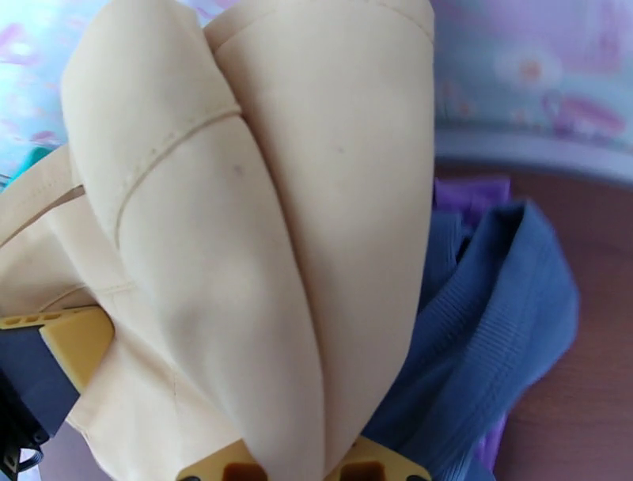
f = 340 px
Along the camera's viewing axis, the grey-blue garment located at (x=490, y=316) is 95 mm out.
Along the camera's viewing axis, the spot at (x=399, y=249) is 74 mm out.
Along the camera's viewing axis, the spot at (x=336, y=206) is 70 mm out.
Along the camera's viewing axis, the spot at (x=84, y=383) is 114 mm out.
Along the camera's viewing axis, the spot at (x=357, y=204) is 71 mm out.
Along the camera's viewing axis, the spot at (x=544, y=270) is 97 mm out.
